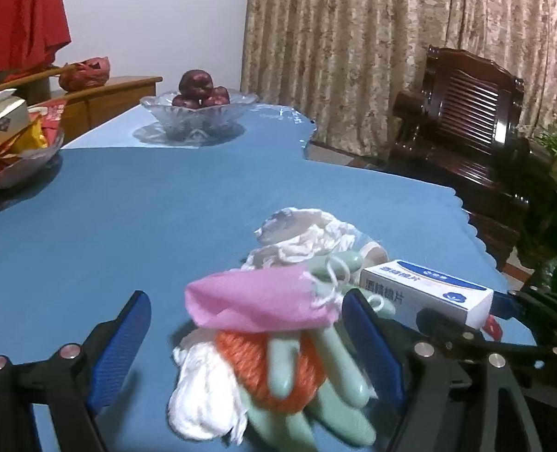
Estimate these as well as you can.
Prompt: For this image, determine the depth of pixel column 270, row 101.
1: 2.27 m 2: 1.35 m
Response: 1

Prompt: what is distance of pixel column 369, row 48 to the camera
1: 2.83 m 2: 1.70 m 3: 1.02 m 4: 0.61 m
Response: 2

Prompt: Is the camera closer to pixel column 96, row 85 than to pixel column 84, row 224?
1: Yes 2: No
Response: 2

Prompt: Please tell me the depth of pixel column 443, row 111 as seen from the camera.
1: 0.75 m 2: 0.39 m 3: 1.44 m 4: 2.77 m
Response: 3

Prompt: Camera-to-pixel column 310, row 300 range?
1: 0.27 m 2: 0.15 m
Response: 2

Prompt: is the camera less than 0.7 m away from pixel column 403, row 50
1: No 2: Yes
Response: 1

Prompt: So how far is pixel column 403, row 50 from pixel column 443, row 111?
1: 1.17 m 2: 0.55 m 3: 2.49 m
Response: 2

